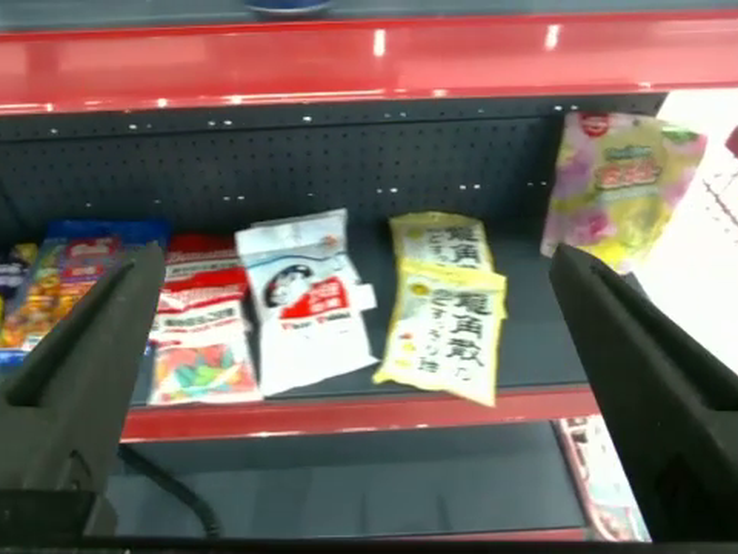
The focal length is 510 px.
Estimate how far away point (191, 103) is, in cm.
28.1
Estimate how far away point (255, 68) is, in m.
0.27
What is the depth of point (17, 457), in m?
0.07
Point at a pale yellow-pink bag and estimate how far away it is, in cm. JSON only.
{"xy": [623, 183], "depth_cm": 63.1}
